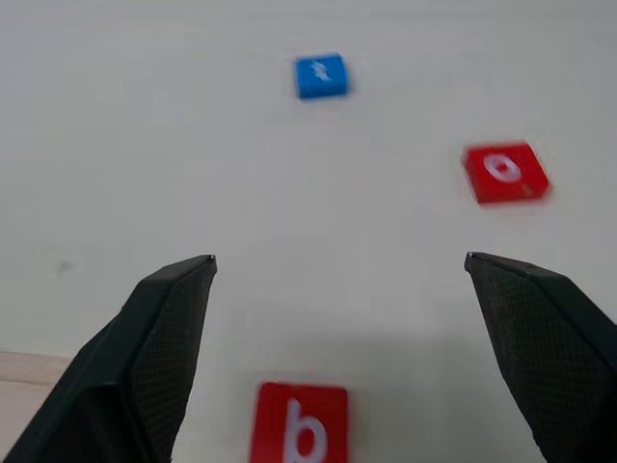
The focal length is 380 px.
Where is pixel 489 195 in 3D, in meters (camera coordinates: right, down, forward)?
(0.091, -0.017, 0.185)

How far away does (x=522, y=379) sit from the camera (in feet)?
0.257

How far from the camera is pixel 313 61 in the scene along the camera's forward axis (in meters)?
0.244

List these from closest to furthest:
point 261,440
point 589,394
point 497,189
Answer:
point 589,394, point 261,440, point 497,189

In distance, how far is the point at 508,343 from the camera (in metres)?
0.084

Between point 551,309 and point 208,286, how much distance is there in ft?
0.254

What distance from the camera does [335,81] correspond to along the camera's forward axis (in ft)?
0.763

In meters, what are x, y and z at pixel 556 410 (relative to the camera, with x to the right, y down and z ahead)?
(0.046, 0.033, 0.068)

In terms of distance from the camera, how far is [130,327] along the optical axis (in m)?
0.064

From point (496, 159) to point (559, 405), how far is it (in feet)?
0.504

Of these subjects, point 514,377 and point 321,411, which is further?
point 321,411

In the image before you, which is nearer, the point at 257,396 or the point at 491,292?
the point at 491,292

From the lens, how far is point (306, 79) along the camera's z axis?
235 mm

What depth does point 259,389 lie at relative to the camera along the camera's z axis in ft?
0.441

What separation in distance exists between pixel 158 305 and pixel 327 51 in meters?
0.247

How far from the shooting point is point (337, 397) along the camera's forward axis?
0.134 m

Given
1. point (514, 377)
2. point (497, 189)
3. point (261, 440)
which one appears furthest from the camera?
point (497, 189)

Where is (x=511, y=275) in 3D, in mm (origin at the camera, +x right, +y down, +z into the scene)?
(46, 10, 83)

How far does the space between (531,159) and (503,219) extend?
0.038 metres

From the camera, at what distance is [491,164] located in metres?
0.193

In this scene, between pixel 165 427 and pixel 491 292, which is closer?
pixel 165 427

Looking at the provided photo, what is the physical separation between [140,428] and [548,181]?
0.659ft
